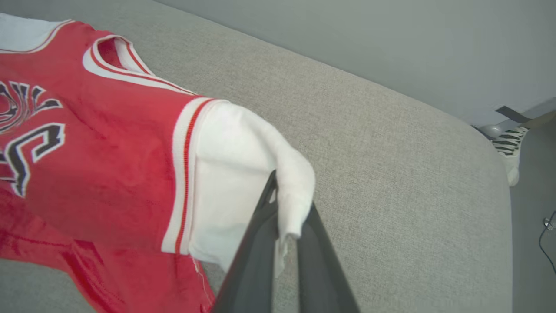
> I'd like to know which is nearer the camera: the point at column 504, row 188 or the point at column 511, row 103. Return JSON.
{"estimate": "point at column 504, row 188"}
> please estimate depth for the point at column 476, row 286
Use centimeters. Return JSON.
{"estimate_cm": 21.7}
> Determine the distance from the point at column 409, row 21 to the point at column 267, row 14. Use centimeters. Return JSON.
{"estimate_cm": 26.2}
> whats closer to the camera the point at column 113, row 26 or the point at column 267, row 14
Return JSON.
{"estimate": "point at column 113, row 26"}
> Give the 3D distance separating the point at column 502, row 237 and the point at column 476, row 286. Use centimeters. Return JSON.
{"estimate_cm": 7.8}
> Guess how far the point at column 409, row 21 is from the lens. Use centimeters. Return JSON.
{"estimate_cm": 34.4}
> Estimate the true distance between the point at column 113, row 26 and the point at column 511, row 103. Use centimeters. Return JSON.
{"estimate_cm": 66.8}
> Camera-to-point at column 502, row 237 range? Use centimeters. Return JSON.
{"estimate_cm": 24.5}
